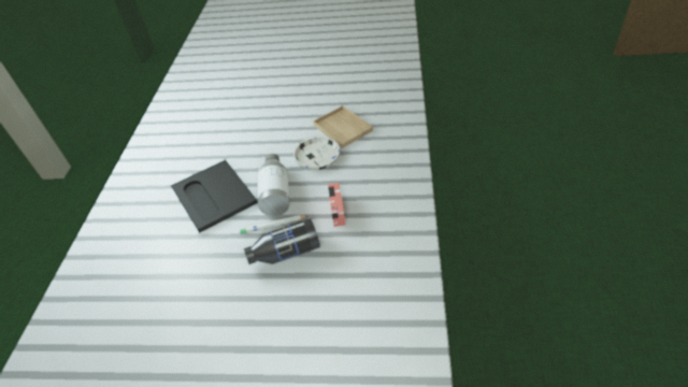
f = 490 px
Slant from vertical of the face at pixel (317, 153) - 90 deg
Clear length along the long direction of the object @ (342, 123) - 0.105 meters
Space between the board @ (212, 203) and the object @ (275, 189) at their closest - 0.010 meters
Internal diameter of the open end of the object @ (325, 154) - 0.090 meters
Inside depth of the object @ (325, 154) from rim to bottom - 0.011 meters
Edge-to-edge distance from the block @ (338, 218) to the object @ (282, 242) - 0.038 meters
